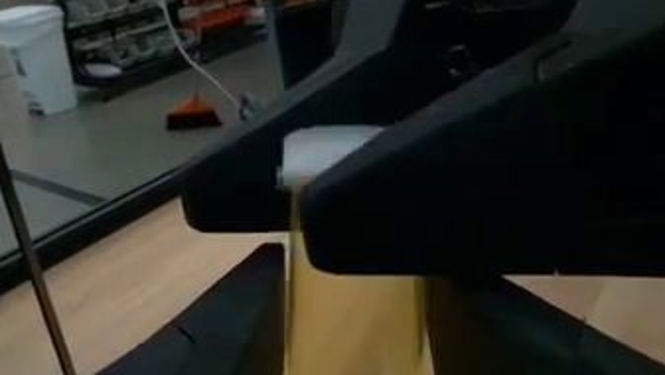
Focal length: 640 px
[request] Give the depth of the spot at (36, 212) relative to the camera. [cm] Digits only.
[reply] 248.4
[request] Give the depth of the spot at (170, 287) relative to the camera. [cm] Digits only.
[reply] 42.2
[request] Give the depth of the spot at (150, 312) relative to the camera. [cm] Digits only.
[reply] 39.7
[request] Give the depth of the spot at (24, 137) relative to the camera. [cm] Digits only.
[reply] 332.7
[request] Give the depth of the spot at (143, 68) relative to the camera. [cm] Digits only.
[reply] 382.7
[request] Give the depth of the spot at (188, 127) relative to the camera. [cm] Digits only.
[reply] 321.6
